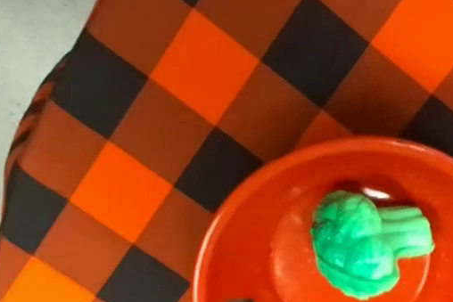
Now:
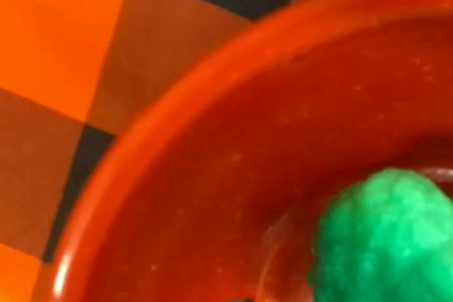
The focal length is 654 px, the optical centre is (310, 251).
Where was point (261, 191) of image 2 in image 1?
[298, 185]
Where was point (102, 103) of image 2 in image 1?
[225, 119]
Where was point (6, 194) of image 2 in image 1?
[163, 149]
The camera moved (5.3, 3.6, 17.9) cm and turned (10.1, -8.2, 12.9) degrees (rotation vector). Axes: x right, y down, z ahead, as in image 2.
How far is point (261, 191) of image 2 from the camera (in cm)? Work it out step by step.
Same point in image 1: (298, 185)
Lens distortion: small
With the camera's turn undone = (298, 185) rotated by (-10.1, 8.2, -12.9) degrees = (390, 294)
Parallax in x = 390 - 261 = 129 px
Pixels from centre = 390 - 310 = 80 px
Depth = (focal length * move right - pixels from centre * move ahead) / parallax = (654 * 5.3 - 80 * 17.9) / 129 = (3466.2 - 1432) / 129 = 2034.2 / 129 = 15.8 cm
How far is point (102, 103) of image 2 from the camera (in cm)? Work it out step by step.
Same point in image 1: (225, 119)
Lens distortion: small
With the camera's turn undone = (225, 119) rotated by (-10.1, 8.2, -12.9) degrees = (305, 247)
Parallax in x = 305 - 102 = 203 px
Pixels from centre = 305 - 310 = -5 px
Depth = (focal length * move right - pixels from centre * move ahead) / parallax = (654 * 5.3 - (-5) * 17.9) / 203 = (3466.2 - (-89.5)) / 203 = 3555.7 / 203 = 17.5 cm
